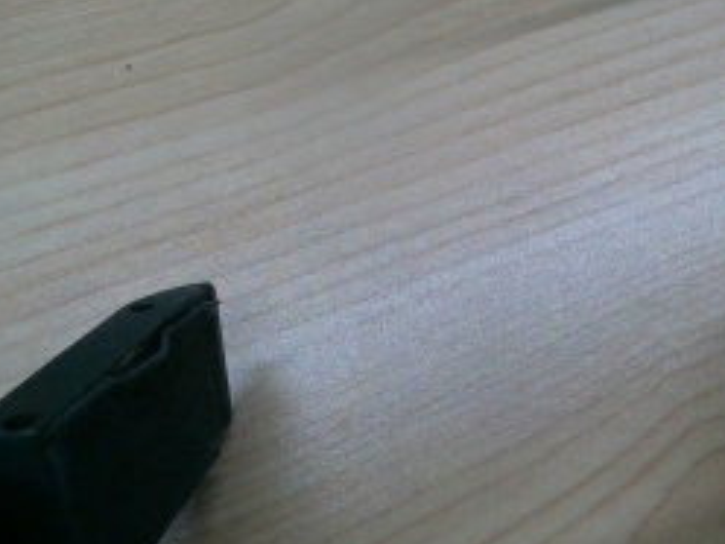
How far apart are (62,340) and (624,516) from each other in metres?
0.09

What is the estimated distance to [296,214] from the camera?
0.12m

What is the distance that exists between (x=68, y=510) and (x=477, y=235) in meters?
0.07

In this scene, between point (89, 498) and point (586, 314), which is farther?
point (586, 314)

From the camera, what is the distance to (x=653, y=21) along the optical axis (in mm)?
131

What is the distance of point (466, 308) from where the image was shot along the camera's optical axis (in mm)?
106

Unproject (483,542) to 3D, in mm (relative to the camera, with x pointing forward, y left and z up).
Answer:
(89, -18, -39)

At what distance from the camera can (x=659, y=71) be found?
0.409ft

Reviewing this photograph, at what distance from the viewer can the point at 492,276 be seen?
0.11 metres

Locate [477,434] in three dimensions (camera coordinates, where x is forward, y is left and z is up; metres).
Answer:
(0.096, -0.018, -0.025)

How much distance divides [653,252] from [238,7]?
4.12 inches

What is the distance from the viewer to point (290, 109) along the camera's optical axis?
5.17 inches

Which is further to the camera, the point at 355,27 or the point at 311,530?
the point at 355,27

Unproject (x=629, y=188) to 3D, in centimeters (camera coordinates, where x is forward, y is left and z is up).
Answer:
(11.3, -5.0, 1.6)

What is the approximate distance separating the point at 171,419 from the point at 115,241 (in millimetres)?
54

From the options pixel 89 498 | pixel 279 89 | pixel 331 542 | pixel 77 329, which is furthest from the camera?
pixel 279 89

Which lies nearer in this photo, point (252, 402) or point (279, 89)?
point (252, 402)

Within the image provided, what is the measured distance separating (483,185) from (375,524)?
0.06m

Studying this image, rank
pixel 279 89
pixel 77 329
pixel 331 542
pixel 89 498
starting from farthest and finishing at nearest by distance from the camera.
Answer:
1. pixel 279 89
2. pixel 77 329
3. pixel 331 542
4. pixel 89 498

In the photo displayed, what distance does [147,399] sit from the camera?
0.07m

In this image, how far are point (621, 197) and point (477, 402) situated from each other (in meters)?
0.05

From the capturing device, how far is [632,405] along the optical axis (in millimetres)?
95

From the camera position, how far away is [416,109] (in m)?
0.13
